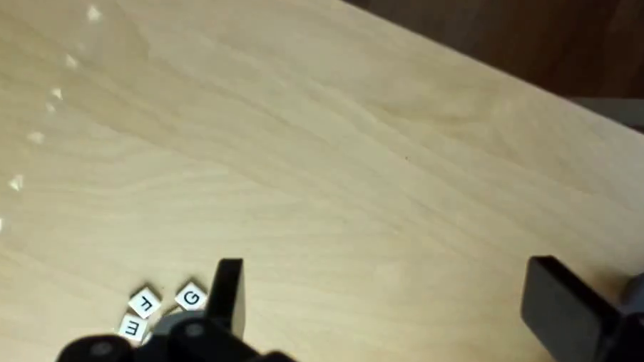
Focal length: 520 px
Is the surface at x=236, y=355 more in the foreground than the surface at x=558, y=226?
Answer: Yes.
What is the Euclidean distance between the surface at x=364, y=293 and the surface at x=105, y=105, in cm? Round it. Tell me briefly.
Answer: The distance separating the surface at x=364, y=293 and the surface at x=105, y=105 is roughly 25 cm.
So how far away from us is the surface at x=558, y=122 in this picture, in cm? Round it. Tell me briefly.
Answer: The surface at x=558, y=122 lies at roughly 43 cm from the camera.
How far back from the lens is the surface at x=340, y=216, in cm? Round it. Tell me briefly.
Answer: The estimated depth of the surface at x=340, y=216 from the camera is 42 cm.
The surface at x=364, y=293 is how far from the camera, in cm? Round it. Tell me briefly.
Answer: In this image, the depth of the surface at x=364, y=293 is roughly 43 cm.
